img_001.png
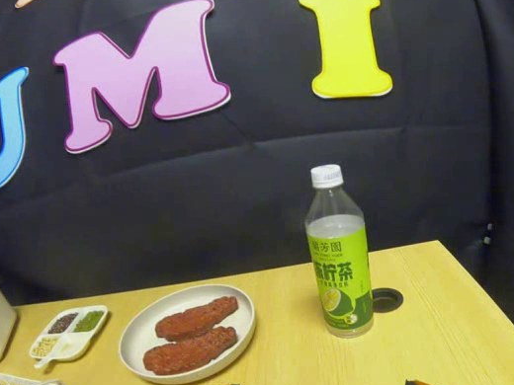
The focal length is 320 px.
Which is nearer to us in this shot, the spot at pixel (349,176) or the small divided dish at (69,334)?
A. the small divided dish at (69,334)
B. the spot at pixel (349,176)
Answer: A
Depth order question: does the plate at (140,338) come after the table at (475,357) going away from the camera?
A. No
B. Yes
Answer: B
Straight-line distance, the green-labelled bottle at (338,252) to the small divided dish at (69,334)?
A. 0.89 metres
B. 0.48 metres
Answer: B
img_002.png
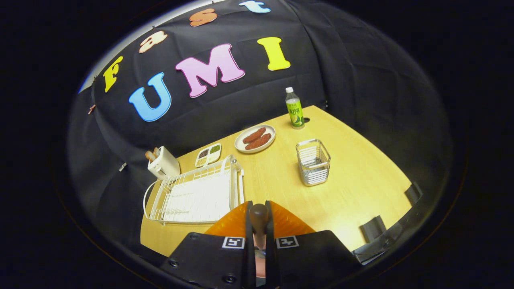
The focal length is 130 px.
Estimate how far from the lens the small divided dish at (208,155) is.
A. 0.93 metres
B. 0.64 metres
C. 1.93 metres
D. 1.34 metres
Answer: B
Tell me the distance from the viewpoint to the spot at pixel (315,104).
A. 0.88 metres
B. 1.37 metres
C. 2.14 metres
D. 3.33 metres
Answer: A
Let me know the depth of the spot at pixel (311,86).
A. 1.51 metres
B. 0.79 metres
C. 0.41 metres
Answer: B
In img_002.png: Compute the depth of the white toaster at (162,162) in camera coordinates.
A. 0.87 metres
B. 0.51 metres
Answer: B
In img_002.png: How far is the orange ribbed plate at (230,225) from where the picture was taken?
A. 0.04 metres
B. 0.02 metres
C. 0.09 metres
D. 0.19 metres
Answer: C
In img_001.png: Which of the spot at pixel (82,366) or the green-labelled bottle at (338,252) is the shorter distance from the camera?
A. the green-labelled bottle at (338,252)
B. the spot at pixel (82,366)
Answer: A
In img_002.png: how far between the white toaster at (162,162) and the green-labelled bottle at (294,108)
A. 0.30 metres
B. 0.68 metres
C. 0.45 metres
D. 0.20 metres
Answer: B
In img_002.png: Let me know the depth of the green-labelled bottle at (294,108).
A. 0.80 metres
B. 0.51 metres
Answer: B
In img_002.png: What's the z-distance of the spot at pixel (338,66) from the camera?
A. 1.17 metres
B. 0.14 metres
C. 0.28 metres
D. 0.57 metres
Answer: D
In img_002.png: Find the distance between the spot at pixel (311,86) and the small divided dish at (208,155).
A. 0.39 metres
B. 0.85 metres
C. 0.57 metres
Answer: B
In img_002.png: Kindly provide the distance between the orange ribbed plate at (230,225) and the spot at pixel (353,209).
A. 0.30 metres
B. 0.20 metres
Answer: A
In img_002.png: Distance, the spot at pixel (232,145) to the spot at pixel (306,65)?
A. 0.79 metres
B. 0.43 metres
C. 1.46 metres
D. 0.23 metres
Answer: A
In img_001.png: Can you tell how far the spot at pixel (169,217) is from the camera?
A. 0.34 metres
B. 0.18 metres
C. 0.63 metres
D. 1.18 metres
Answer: C
